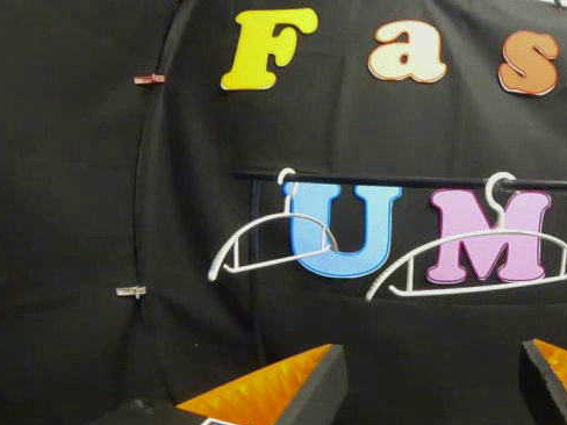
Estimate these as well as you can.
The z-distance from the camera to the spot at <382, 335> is 40in.
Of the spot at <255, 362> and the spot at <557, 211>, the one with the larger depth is the spot at <255, 362>.
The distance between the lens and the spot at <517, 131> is 35in.
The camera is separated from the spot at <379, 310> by 40in.
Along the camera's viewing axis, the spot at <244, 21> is 44in out.
